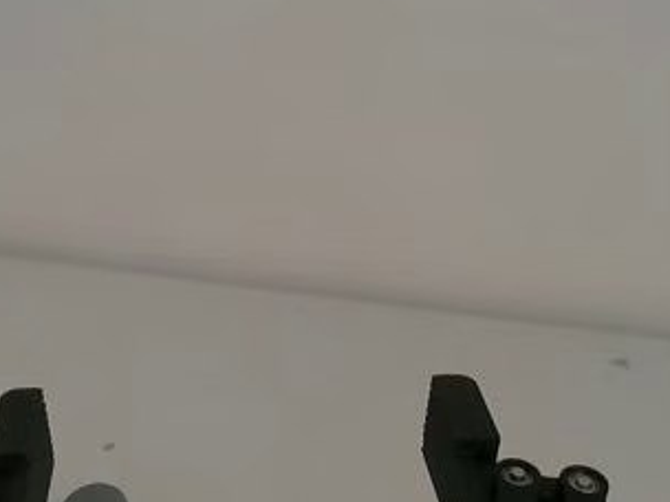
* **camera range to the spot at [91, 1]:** 17.3 inches
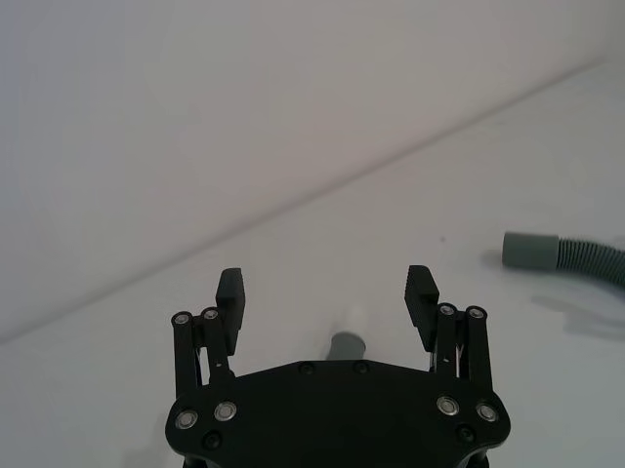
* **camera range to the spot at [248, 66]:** 13.8 inches
